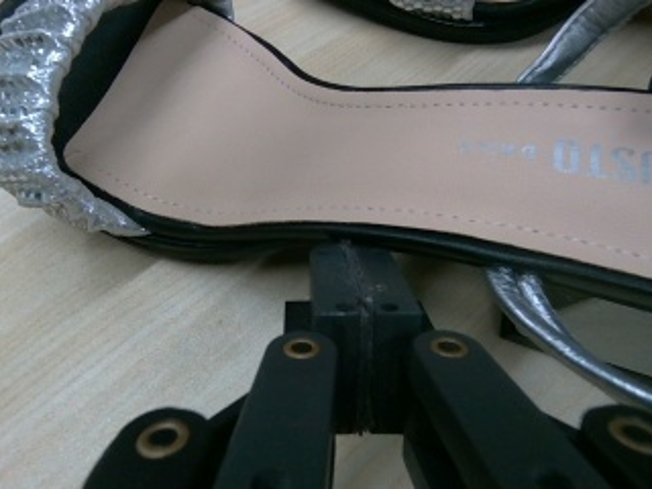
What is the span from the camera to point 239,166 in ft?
0.36

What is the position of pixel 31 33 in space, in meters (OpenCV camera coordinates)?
(-0.059, -0.042, 0.086)

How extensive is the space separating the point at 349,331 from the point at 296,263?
0.05 meters

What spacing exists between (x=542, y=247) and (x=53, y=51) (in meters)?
0.10

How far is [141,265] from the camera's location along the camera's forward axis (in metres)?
0.12

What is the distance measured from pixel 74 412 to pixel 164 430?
0.07 meters

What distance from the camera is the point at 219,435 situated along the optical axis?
0.06 meters

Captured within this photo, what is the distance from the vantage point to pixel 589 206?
3.71 inches

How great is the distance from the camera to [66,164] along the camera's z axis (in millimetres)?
129

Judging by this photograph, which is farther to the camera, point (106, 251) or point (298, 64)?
point (298, 64)

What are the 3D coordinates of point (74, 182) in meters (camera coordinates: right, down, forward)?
(-0.054, -0.013, 0.092)

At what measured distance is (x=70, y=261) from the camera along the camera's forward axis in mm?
123

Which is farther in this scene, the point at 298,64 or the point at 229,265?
the point at 298,64

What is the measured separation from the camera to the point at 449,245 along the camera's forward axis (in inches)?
3.22

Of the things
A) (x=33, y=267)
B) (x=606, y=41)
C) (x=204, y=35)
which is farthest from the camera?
(x=606, y=41)

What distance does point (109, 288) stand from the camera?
0.12 meters

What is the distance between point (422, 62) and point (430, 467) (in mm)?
139

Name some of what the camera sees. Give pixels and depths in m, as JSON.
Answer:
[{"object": "sandal", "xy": [410, 161], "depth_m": 0.111}]
